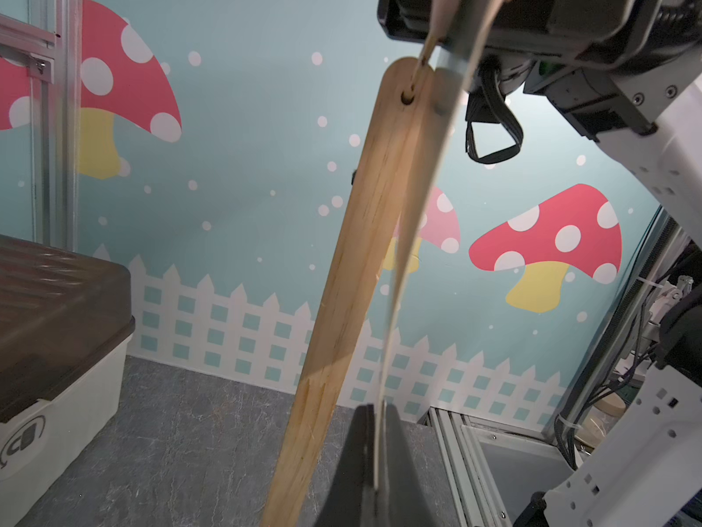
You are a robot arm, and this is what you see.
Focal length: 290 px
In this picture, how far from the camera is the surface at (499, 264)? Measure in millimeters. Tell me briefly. Along the camera's viewing axis, the surface at (499, 264) is 521 mm out.
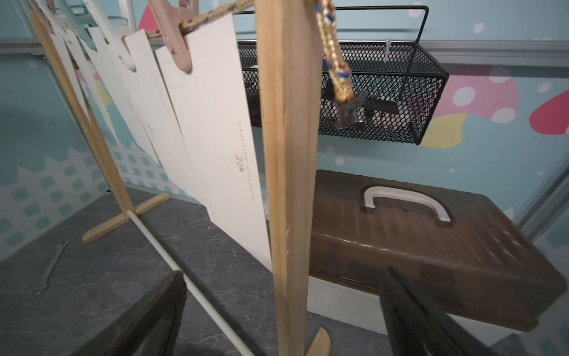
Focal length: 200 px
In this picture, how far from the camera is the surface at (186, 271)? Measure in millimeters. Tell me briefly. Along the camera's viewing axis, the surface at (186, 271) is 467 mm out.
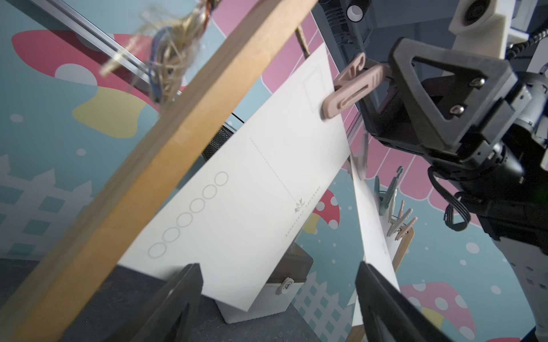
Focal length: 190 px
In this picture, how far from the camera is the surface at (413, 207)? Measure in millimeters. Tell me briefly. Along the camera's viewing axis, the surface at (413, 207) is 749 mm out.
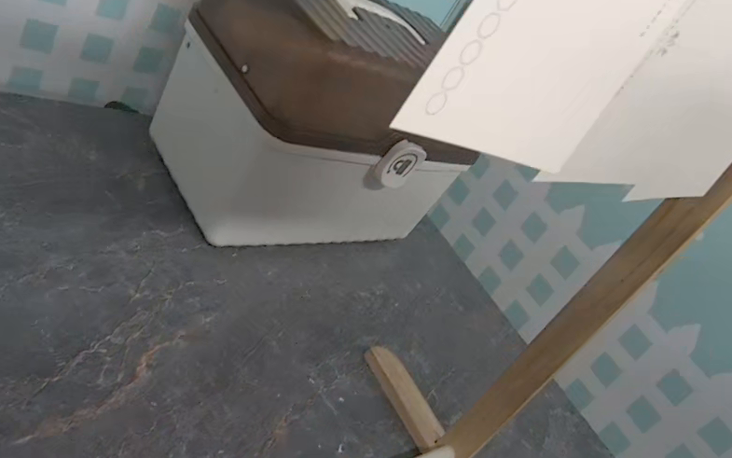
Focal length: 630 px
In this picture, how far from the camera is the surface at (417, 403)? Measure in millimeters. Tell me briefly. Along the camera's viewing axis, the surface at (417, 403) is 579 mm out.
